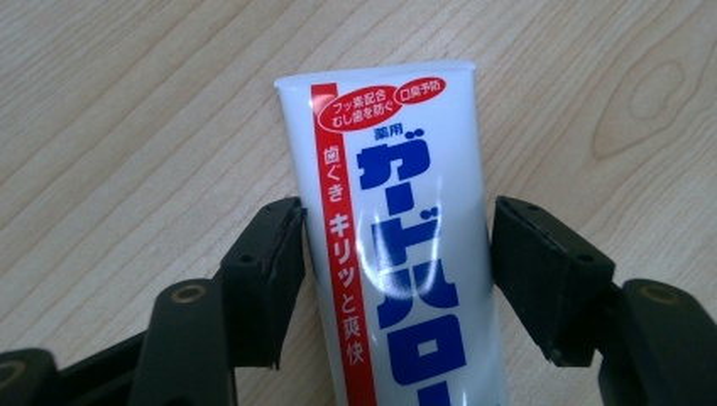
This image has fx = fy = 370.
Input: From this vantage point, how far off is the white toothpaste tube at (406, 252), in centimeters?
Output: Approximately 9.3 centimeters
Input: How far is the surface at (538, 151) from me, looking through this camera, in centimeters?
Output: Approximately 11.9 centimeters
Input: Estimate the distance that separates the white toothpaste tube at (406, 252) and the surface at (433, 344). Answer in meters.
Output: Approximately 0.023 meters
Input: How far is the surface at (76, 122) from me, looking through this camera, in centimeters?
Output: Approximately 11.5 centimeters
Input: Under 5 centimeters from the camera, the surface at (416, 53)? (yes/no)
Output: No
